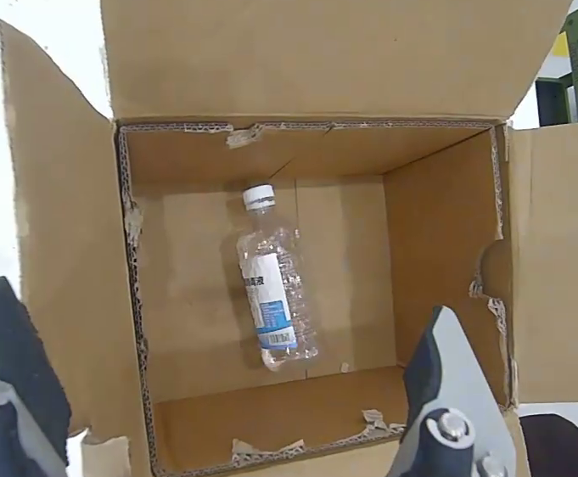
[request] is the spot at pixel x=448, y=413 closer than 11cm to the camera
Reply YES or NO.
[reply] YES
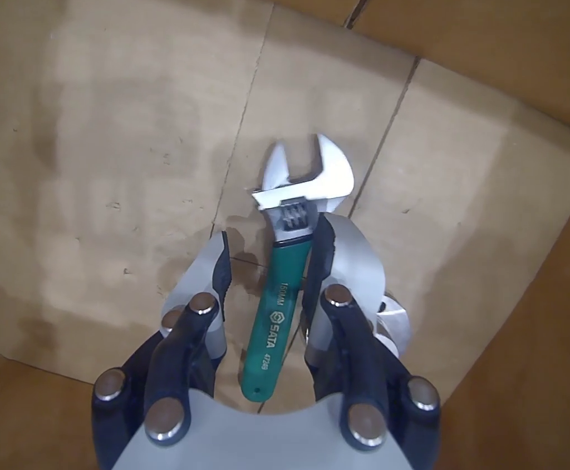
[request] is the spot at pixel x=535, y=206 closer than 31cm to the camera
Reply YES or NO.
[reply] YES
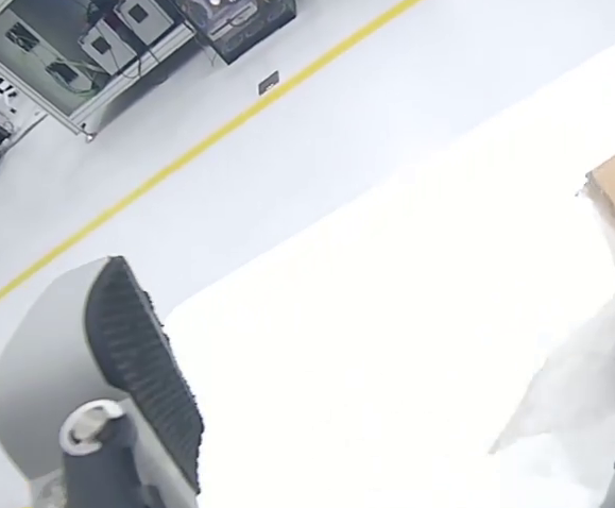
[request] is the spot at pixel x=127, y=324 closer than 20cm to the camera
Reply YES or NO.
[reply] YES
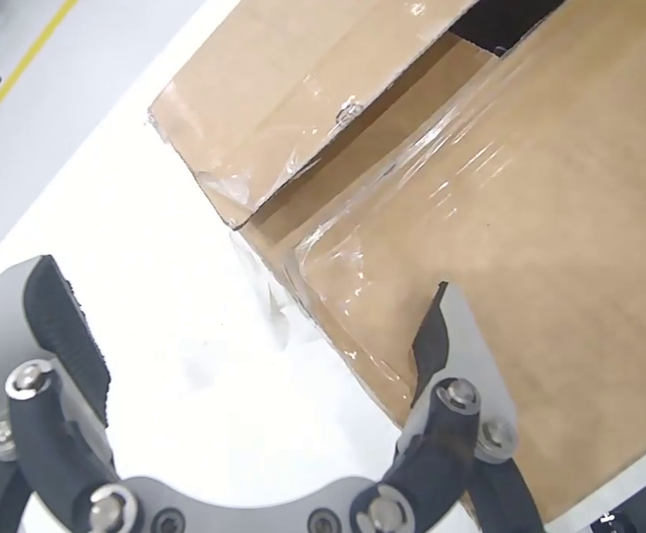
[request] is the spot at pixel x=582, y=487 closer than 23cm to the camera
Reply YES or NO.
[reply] YES
